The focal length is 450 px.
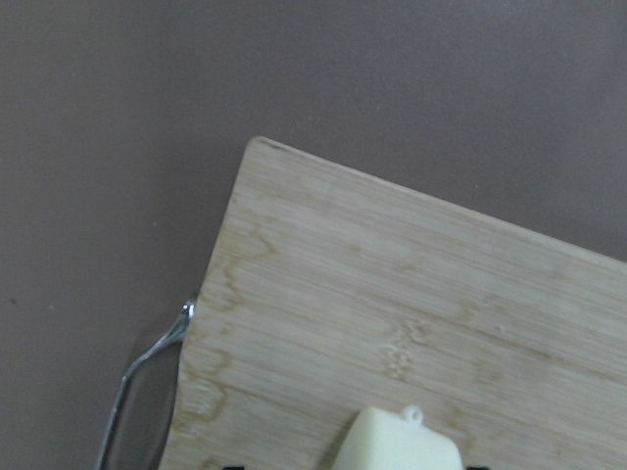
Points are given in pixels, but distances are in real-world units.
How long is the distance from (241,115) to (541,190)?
0.114 meters

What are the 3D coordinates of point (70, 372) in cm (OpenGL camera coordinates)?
(-9.5, -5.4, -17.6)

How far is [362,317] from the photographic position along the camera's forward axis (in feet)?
0.504

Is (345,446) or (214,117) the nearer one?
(345,446)

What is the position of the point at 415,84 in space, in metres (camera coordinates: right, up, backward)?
(0.037, 0.054, -0.164)

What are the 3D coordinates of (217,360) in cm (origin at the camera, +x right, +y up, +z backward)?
(-3.3, -4.4, -15.6)

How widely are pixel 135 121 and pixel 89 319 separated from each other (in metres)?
0.077

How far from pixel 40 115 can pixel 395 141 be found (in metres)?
0.131

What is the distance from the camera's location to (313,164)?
0.493 feet

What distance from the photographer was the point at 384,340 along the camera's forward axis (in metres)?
0.154

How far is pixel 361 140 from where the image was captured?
0.166 m

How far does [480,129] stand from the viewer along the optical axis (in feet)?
0.543

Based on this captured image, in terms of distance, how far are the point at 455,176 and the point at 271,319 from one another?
0.084 meters

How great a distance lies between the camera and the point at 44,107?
166 millimetres

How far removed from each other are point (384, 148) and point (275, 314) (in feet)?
0.235

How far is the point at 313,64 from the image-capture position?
164 millimetres

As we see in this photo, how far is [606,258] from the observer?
0.509ft

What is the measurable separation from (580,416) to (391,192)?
0.102 metres

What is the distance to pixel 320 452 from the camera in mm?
158

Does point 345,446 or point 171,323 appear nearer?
point 345,446
